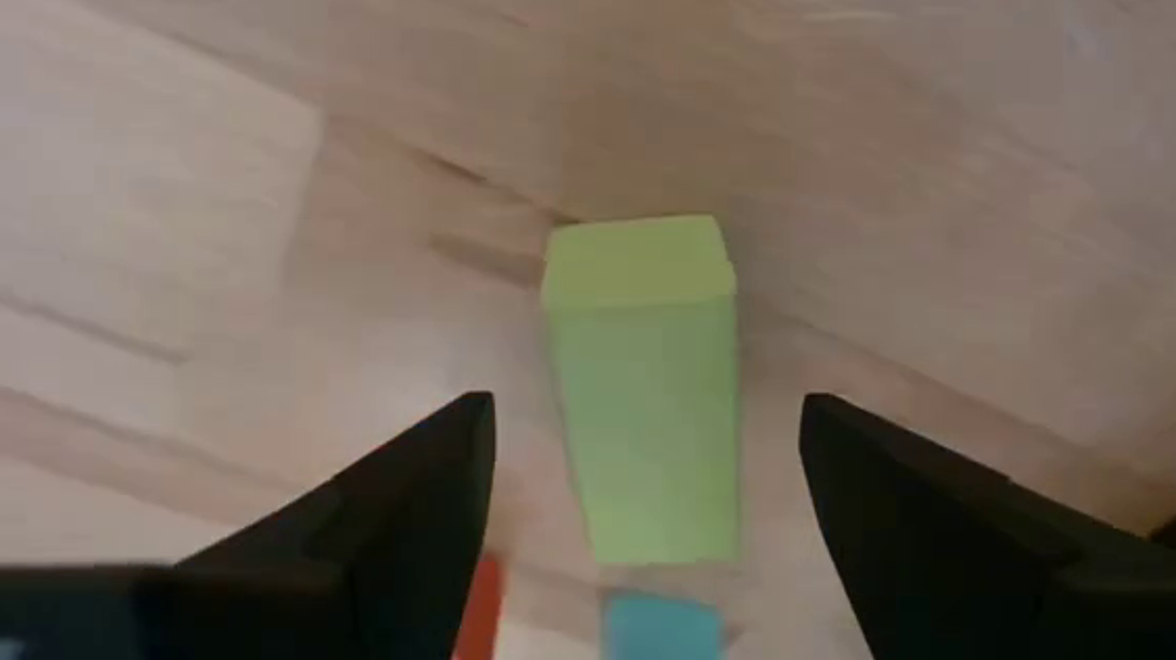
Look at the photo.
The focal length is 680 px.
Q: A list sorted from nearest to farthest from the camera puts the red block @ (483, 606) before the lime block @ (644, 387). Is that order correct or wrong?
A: wrong
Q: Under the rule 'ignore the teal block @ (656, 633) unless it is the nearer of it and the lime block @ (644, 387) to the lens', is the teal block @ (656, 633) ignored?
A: yes
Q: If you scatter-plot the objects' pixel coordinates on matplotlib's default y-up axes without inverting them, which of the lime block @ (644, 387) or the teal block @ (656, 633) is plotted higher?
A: the teal block
